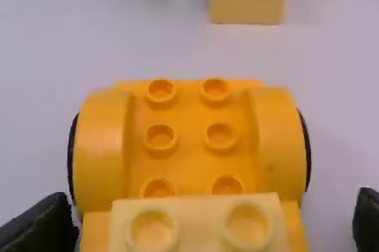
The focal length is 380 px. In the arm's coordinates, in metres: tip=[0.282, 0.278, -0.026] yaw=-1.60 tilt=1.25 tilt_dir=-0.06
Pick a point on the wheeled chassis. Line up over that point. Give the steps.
Wheeled chassis: pixel (190, 127)
Going straight down, the gripper lands at: (213, 210)
Offset right in the image ≈ -0.007 m
Offset up in the image ≈ 0.019 m
Image right, in the arm's axes = (cos(yaw), sin(yaw)) = (cos(-1.60), sin(-1.60)) = (-0.029, -1.000)
Image up, in the arm's axes = (-sin(yaw), cos(yaw)) = (1.000, -0.029)
Move = offset right × image right + offset up × image up = -0.007 × (-0.029, -1.000) + 0.019 × (1.000, -0.029) = (0.019, 0.006) m
New position = tip + move = (0.282, 0.278) + (0.019, 0.006) = (0.301, 0.284) m
Length of the move = √(0.019² + 0.006²) = 0.01992 m
Lined up before moving (within 0.02 m)? 0.01992 < 0.02, so yes
